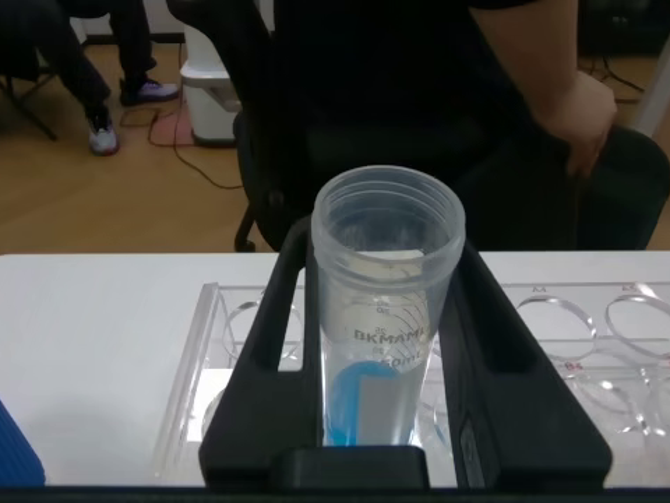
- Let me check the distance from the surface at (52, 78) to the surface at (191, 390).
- Around 2.73 m, point to point.
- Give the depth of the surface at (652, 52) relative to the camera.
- I'd estimate 2.62 m.
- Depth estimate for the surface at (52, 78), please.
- About 2.30 m.
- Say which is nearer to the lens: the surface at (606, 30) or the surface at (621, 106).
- The surface at (621, 106) sits closer.
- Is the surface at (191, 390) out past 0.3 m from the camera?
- No
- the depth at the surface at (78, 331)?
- It's roughly 0.25 m from the lens.
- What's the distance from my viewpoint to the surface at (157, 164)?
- Maybe 1.75 m.
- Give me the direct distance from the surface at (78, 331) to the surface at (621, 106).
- Somewhere around 2.49 m.
